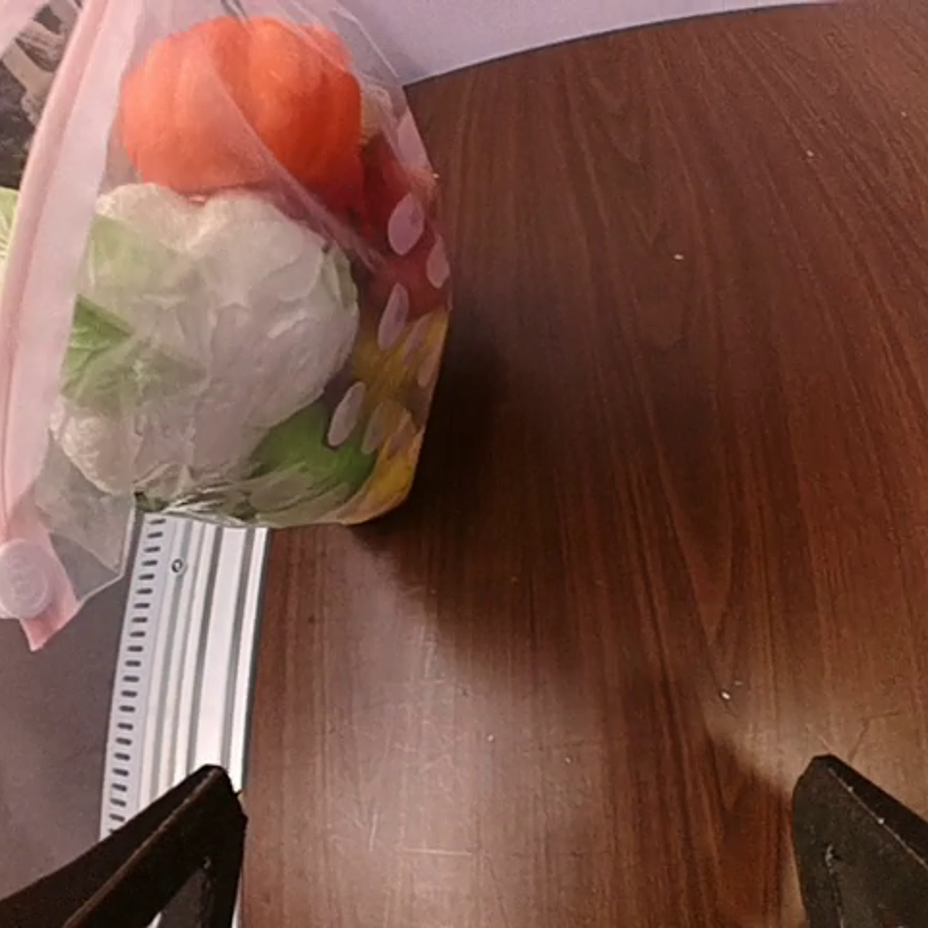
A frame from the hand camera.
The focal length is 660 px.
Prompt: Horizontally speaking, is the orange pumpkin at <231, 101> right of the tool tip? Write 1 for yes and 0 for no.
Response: 0

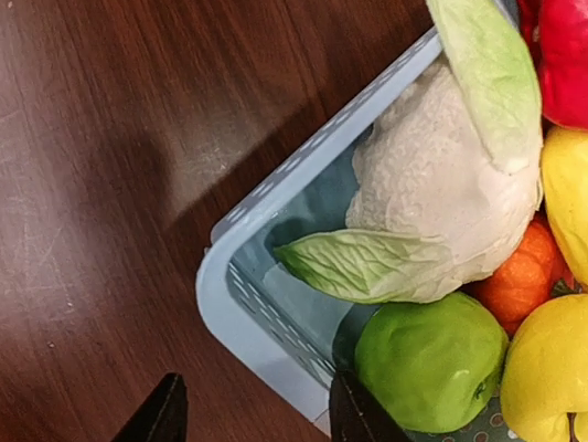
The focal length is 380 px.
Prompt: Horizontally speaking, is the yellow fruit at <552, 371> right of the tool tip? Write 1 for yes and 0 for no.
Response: 1

